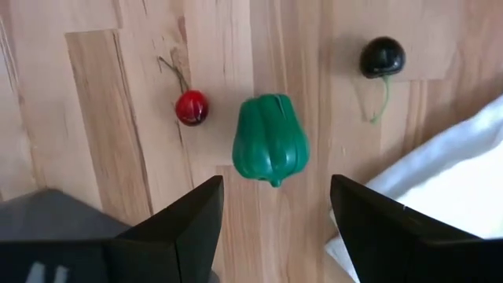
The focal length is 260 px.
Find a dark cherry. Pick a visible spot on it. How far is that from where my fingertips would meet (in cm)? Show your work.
Where the fingertips would meet: pixel (281, 185), depth: about 10.9 cm
Dark cherry: pixel (382, 57), depth: about 15.0 cm
Ahead = object depth - fingertip depth = 15.0 - 10.9 = 4.1 cm
Right of the fingertips: about 6.4 cm
Down from the fingertips: about -6.9 cm
Total distance = sqrt(ahead^2 + right^2 + down^2) = sqrt(4.1^2 + 6.4^2 + (-6.9)^2) = 10.3 cm
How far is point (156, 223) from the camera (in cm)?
6.5
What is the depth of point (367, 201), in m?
0.078
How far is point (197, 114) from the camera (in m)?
0.169
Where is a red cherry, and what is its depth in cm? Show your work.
Pixel: (191, 108)
Opposite edges: (192, 90), (192, 126)
Apparent span = 126 - 90 = 36 px
Physical span: about 2.4 cm
Depth = focal length * physical span / apparent span = 260 * 2.4 / 36 = 17.3 cm
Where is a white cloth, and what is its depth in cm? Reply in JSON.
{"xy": [440, 181], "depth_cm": 16.7}
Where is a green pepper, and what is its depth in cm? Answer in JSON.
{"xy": [269, 148], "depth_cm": 14.3}
